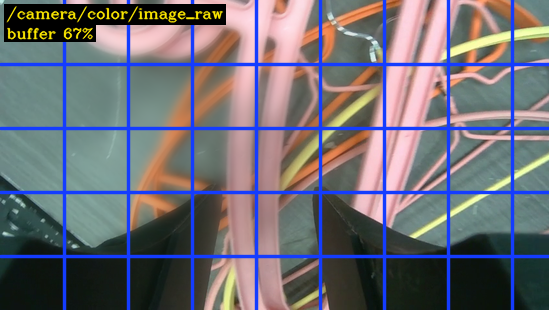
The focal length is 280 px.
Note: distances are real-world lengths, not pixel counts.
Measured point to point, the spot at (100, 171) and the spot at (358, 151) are 20.6 cm apart.
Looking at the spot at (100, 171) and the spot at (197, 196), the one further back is the spot at (100, 171).
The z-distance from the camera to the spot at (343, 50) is 23.1 cm.
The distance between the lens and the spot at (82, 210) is 21.7 cm.
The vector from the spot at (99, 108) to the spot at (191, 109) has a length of 7.1 cm.
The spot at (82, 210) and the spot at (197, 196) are 15.1 cm apart.
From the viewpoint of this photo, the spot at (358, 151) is 23.0 cm away.
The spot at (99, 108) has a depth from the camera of 21.6 cm.
